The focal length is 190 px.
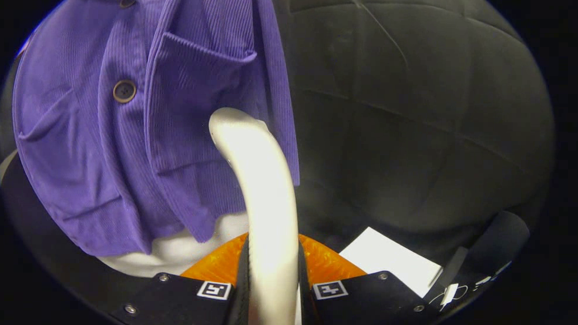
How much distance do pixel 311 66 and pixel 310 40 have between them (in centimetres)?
11.6

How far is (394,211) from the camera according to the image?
536 millimetres

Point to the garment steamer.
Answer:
[262, 187]

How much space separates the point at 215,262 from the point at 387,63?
1.830 ft

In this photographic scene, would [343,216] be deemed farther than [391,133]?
Yes

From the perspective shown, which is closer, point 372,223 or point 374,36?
point 374,36

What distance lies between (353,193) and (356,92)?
1.268ft

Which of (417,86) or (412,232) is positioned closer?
(417,86)

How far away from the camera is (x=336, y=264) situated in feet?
0.306

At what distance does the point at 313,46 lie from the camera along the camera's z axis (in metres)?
0.540

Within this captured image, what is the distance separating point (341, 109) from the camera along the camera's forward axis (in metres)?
0.566

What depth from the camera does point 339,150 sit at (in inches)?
25.00

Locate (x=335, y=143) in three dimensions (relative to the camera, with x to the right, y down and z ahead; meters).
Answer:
(0.157, -0.074, 0.636)

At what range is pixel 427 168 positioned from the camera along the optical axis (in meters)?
0.413

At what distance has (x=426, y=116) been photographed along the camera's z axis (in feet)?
1.224

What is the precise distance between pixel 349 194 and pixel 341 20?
673mm

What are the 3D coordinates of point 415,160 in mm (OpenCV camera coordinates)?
(340, -2, 436)

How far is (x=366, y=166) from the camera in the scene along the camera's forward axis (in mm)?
572

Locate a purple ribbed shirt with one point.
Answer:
(150, 93)

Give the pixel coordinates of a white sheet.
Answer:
(390, 264)
